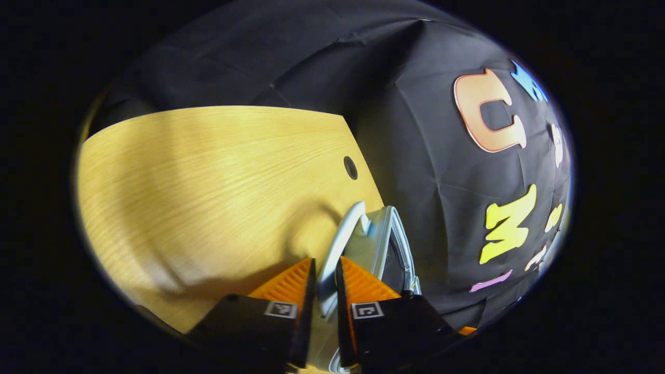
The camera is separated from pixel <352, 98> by 36.2 cm.
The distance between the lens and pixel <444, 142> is 32.2 cm.
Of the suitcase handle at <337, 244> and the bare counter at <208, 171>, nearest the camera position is the bare counter.
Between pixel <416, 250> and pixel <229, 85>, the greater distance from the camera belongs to pixel <416, 250>.
